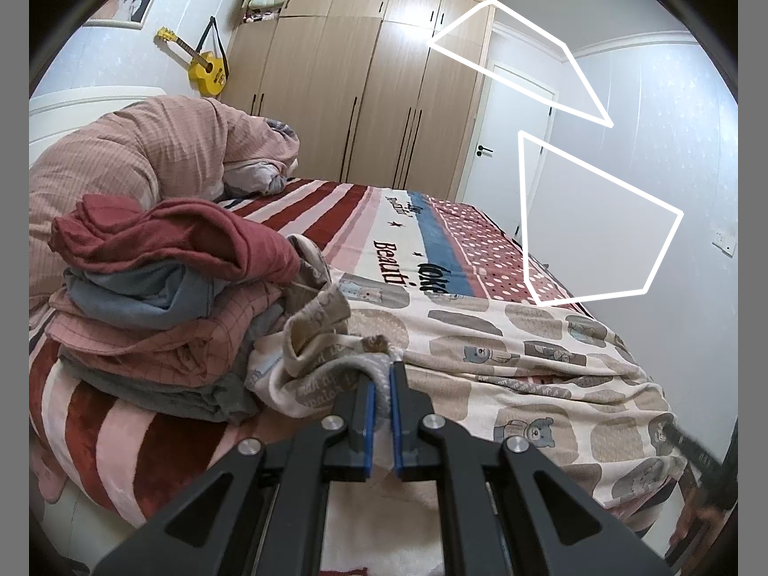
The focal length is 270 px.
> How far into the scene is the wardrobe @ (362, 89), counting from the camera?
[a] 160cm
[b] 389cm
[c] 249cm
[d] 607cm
a
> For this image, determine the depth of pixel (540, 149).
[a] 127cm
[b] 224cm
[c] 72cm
b
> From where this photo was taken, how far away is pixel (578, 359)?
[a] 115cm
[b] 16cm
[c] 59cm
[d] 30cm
d
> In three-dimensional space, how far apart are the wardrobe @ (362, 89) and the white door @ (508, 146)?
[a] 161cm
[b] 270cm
a
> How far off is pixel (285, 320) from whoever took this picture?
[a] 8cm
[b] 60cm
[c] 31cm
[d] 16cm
c
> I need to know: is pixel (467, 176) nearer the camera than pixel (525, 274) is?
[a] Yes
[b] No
b
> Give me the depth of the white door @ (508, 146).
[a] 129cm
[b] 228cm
b
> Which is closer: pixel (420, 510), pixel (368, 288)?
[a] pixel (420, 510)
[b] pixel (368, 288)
a
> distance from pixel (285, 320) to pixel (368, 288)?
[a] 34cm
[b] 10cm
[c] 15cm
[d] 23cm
c
